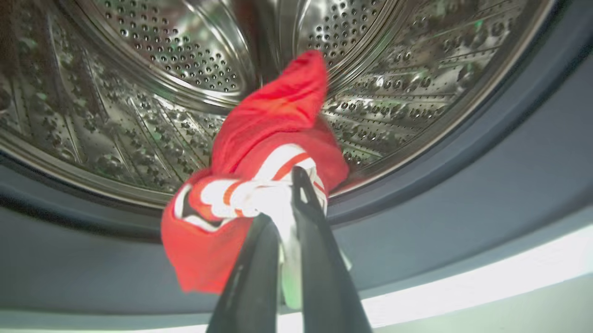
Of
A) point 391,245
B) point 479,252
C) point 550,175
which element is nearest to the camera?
point 550,175

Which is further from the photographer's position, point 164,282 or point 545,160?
point 164,282

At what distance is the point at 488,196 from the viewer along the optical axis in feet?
0.494

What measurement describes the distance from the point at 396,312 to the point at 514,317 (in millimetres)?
101

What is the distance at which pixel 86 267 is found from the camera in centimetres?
13.4

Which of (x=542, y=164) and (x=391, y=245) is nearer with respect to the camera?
(x=542, y=164)

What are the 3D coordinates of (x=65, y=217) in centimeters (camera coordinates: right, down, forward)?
(-14.3, 3.5, 13.6)

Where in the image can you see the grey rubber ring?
(463, 185)

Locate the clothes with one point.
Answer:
[277, 111]

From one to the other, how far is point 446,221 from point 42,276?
0.261m

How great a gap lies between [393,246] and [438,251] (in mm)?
34

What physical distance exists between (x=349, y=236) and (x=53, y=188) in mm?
224

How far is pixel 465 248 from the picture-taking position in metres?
0.153

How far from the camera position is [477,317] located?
201mm

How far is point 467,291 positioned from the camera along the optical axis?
20.3 cm

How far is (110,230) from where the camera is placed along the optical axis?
15.5 cm

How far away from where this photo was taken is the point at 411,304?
22.9cm

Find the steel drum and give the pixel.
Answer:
[185, 55]

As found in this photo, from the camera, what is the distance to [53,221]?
128 millimetres

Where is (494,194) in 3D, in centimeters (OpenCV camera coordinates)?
(13.3, 2.2, 14.7)
